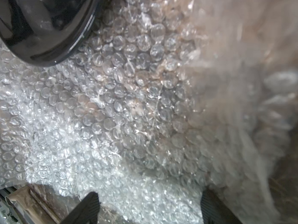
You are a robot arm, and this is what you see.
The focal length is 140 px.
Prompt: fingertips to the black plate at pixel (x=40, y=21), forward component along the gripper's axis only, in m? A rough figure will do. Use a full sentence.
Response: Along the gripper's pointing direction, the black plate at pixel (x=40, y=21) lies ahead of the fingertips by 0.06m.

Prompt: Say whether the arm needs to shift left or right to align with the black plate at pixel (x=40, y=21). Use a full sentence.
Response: The side of the gripper that the black plate at pixel (x=40, y=21) is on is the left.

